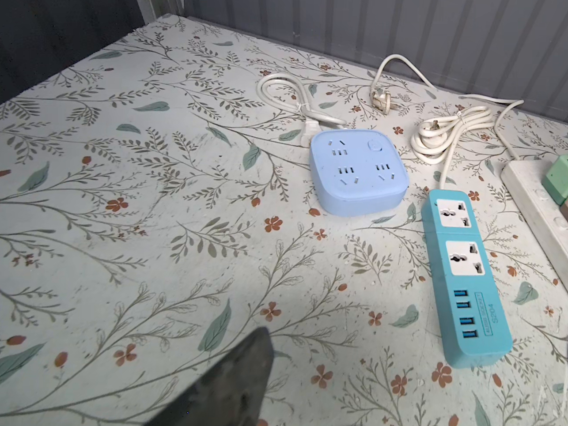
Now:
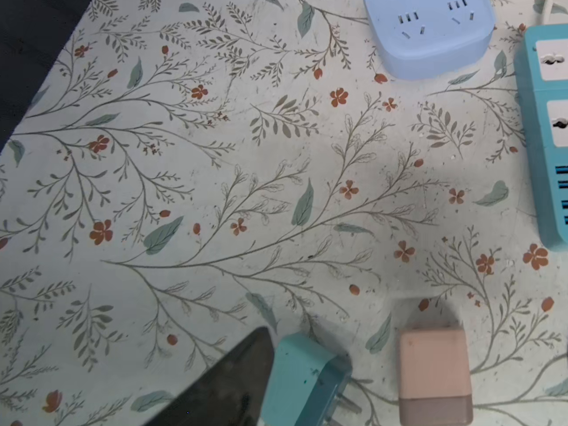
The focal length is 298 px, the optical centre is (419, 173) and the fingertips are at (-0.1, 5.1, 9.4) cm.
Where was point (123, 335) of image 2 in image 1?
out of view
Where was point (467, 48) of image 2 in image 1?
[389, 198]
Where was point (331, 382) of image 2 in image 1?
out of view
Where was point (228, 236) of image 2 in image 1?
[106, 367]
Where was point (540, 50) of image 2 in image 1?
[439, 205]
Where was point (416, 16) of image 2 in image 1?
[352, 170]
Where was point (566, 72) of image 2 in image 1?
[457, 222]
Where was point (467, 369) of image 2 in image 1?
out of view
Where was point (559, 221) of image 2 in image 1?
[459, 335]
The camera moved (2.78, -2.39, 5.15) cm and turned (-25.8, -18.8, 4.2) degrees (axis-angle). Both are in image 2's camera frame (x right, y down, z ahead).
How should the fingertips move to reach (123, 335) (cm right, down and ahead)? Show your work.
In image 1: out of view, so can't triangulate
Depth ≈ 20.8 cm
Right of the camera ≈ -20.7 cm
Down from the camera ≈ 10.6 cm
From the fingertips = (right, down, depth) - fingertips = (-20.7, 10.6, 20.8) - (-0.1, 5.1, 9.4) = (-20.6, 5.5, 11.4) cm
Between the fingers? no
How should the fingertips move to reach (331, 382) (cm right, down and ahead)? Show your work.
In image 1: out of view, so can't triangulate
Depth ≈ 17.3 cm
Right of the camera ≈ -5.2 cm
Down from the camera ≈ 11.4 cm
From the fingertips = (right, down, depth) - fingertips = (-5.2, 11.4, 17.3) - (-0.1, 5.1, 9.4) = (-5.1, 6.3, 7.9) cm
Between the fingers? no
